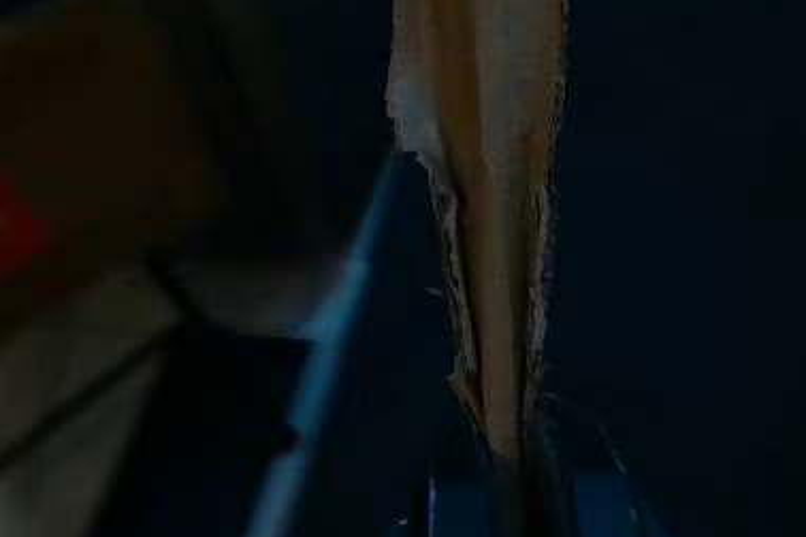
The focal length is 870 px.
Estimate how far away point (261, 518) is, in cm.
87.8
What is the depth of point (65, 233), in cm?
53.7
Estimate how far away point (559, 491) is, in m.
0.083
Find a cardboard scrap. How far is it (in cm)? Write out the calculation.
Position in the image: (476, 71)
Edges: (397, 133), (552, 141)
Apparent size = √((552 − 397)² + (141 − 133)²) = 155 px
True size ≈ 1.8 cm
Depth = focal length × true size ÷ apparent size = 870 × 1.8 ÷ 155 = 10.1 cm
